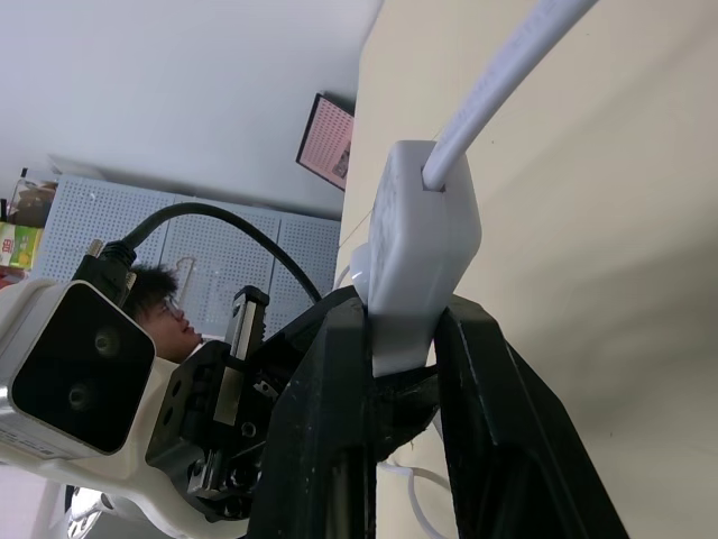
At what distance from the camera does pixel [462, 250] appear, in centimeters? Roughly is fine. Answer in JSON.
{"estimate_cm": 7}
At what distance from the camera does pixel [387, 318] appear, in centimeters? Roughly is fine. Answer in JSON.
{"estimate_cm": 8}
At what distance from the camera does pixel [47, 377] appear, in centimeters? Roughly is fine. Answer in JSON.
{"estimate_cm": 11}
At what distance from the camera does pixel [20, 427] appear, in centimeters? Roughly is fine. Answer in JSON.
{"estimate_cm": 10}
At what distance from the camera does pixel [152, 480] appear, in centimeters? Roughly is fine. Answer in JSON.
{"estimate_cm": 13}
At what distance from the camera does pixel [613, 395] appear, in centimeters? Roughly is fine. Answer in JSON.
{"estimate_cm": 16}
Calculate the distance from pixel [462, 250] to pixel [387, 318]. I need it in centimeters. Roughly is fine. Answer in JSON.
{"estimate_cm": 2}
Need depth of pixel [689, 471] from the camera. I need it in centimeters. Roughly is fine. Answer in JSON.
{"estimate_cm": 13}
